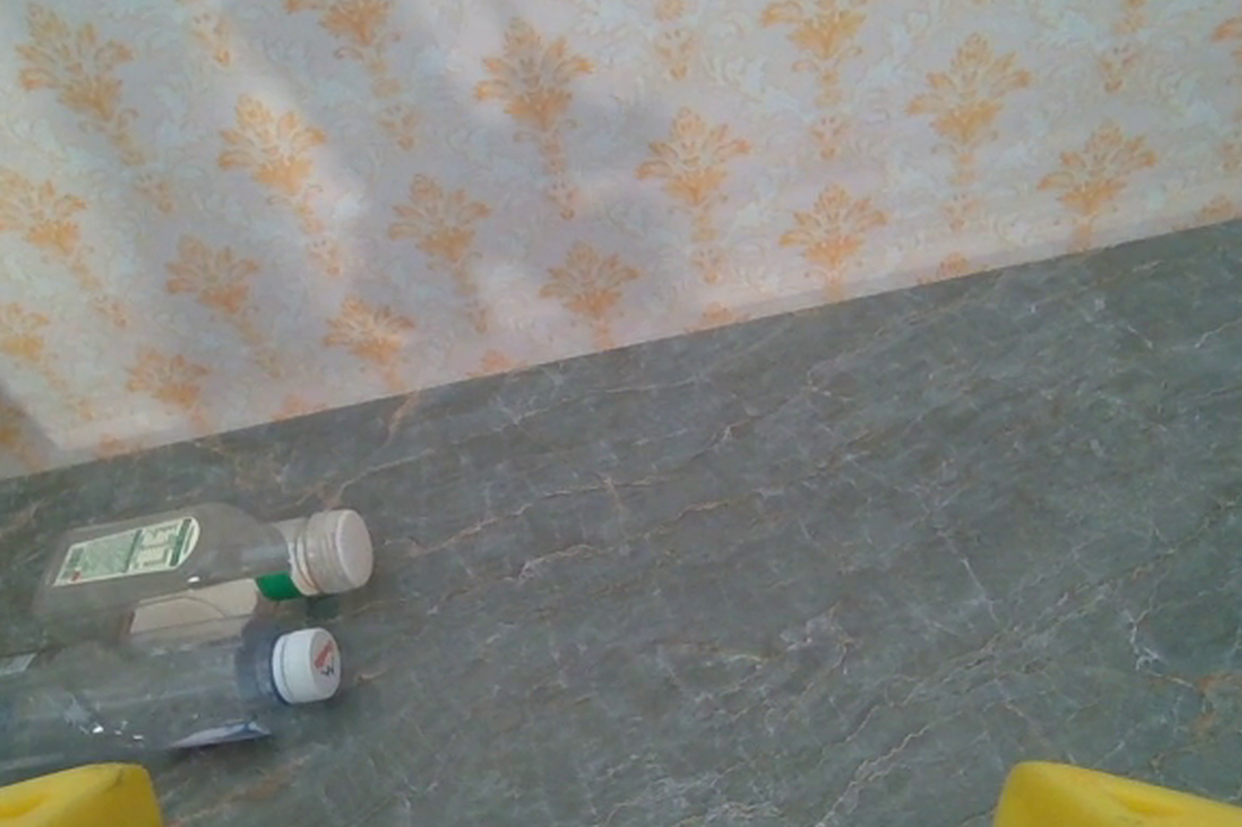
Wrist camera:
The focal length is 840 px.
If a claw at its widest opening fit the bottle @ 222,681 with no room to spare, could it pick up the white cap @ 308,653? Return JSON. Answer: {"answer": "yes"}
Suppose a gap were cut just big enough for the white cap @ 308,653 to drop through. Could the bottle @ 222,681 be dropped through it? Return JSON. Answer: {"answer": "no"}
